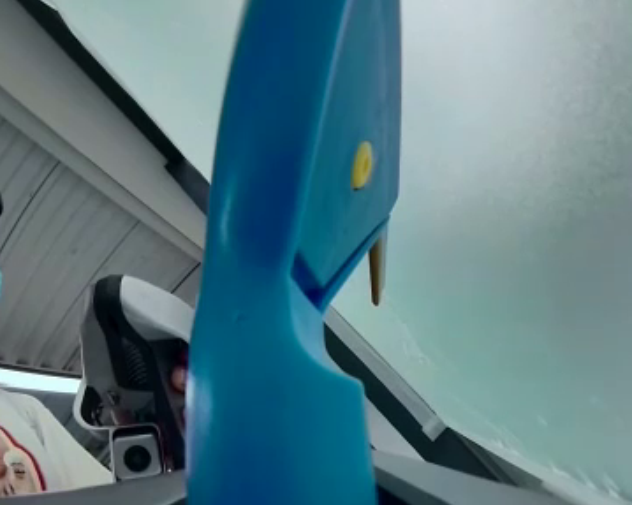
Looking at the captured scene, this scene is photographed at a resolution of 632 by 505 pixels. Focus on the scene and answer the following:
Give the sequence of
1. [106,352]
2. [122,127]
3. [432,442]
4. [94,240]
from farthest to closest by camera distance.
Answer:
1. [94,240]
2. [122,127]
3. [432,442]
4. [106,352]

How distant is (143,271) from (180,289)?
19.10 inches

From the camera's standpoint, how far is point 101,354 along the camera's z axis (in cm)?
11.3

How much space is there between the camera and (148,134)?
1.316m

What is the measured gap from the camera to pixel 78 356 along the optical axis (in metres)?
1.886

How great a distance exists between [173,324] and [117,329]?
0.028m

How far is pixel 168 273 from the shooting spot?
228.3cm

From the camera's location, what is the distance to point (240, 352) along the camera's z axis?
0.186 ft

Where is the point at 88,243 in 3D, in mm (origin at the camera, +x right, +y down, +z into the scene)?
(-1615, -140, 1601)

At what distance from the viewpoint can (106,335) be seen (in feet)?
0.351

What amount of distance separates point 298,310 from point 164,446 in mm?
173

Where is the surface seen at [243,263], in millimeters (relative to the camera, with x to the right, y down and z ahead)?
(-18, 2, 64)

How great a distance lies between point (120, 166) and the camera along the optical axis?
4.267ft

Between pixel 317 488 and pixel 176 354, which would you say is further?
pixel 176 354

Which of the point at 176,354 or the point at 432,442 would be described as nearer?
the point at 176,354

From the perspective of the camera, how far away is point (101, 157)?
3.919ft

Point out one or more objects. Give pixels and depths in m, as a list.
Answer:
- blue handle (286,400): 0.053 m

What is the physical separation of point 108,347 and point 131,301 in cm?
3.3
